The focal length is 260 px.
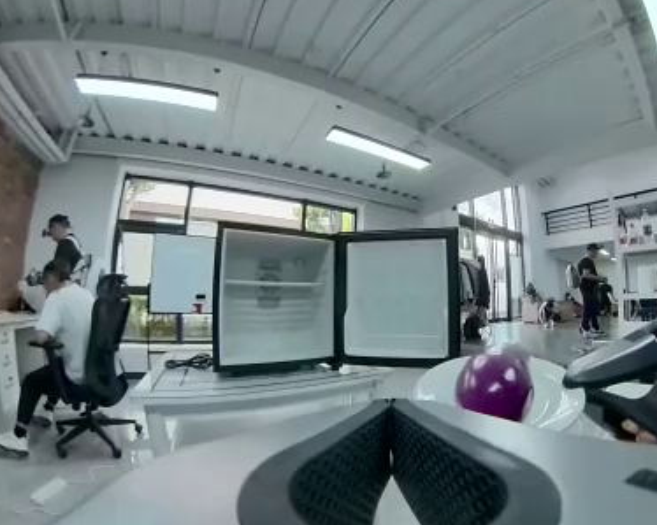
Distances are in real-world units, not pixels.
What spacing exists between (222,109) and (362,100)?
59.40 inches

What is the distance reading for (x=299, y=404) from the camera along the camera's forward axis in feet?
2.54

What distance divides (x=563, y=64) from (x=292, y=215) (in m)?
3.96

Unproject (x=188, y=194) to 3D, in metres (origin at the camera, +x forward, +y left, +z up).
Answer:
(3.768, 2.058, 0.994)

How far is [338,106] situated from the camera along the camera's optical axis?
99.35 inches

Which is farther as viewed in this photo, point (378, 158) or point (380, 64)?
point (378, 158)

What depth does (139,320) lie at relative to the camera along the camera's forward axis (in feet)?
10.79

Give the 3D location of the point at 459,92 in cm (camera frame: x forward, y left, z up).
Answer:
(207.7, -116.6, 165.0)

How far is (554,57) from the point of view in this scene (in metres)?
1.32

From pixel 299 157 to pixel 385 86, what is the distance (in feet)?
5.65

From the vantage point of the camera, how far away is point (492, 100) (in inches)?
81.41

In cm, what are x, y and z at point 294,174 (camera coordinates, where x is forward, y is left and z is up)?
(395.8, 53.5, 131.4)

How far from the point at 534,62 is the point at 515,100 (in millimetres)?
542

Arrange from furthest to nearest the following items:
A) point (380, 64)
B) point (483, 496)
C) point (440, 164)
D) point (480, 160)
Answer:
point (440, 164)
point (480, 160)
point (380, 64)
point (483, 496)

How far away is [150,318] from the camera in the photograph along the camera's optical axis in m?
3.25

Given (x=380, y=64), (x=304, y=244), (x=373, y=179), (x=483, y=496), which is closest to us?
(x=483, y=496)

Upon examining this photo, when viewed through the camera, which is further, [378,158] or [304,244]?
[378,158]

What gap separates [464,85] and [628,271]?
7.975 ft

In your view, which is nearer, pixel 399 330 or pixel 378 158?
pixel 399 330

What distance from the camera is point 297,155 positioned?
3.60 meters

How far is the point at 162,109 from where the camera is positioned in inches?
102.26

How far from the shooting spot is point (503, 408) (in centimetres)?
13.0

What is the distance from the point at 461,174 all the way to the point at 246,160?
123.64 inches
